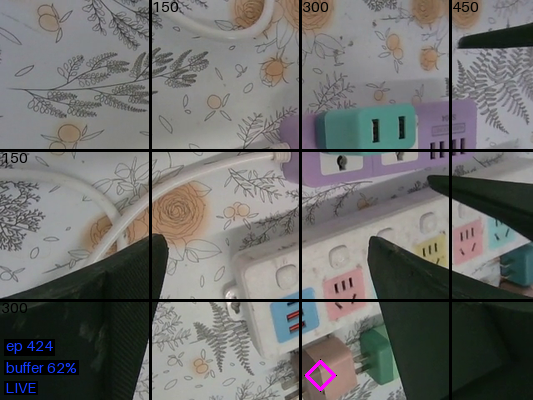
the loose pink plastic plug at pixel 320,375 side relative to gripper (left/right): right
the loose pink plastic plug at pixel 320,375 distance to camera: 25.4 centimeters
